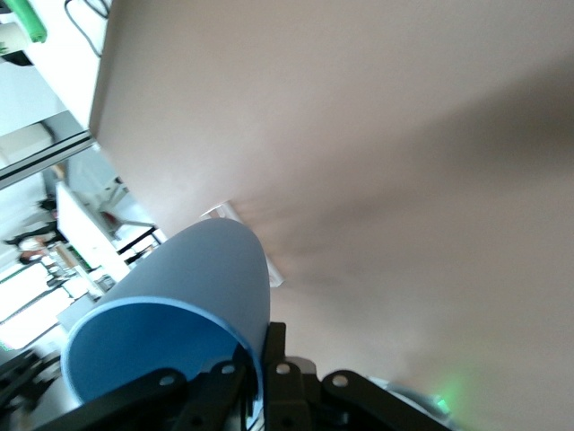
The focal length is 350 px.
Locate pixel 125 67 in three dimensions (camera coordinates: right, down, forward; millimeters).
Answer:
(-341, -309, 715)

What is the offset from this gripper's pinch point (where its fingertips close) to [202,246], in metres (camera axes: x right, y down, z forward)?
(-0.028, -0.047, -0.010)

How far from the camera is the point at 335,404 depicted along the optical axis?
104 mm

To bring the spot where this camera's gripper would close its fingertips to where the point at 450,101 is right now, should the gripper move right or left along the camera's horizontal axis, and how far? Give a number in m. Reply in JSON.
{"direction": "right", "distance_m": 0.166}

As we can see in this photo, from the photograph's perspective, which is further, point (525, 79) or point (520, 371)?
point (520, 371)

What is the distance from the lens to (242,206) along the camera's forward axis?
0.72 m

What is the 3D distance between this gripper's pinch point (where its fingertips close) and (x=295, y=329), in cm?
78.2

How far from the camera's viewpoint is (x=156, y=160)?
34.68 inches

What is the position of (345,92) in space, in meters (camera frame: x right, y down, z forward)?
(0.066, -0.144, 0.404)

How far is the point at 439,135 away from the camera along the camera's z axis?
35.9cm

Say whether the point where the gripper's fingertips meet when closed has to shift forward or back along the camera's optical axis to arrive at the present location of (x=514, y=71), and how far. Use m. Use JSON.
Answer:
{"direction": "forward", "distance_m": 0.121}

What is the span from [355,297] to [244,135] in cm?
35.1

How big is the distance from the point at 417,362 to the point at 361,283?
0.608 feet

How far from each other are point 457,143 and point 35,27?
1060mm

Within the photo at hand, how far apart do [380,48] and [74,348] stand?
0.35 m

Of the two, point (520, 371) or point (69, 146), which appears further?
point (69, 146)

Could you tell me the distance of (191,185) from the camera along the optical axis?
826 millimetres

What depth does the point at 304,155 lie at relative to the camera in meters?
0.51

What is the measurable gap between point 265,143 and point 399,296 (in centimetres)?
32.5

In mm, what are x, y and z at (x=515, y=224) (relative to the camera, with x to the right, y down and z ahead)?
(236, 7, 359)

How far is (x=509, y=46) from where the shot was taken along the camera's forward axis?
277 mm

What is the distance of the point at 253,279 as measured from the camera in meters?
0.15

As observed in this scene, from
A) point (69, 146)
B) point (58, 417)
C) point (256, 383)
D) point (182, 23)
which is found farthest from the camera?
point (69, 146)

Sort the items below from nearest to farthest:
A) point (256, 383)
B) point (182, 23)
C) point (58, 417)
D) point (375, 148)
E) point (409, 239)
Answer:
1. point (58, 417)
2. point (256, 383)
3. point (375, 148)
4. point (409, 239)
5. point (182, 23)

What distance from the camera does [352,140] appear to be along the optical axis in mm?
437

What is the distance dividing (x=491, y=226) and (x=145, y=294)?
1.236ft

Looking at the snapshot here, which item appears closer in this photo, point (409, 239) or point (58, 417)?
point (58, 417)
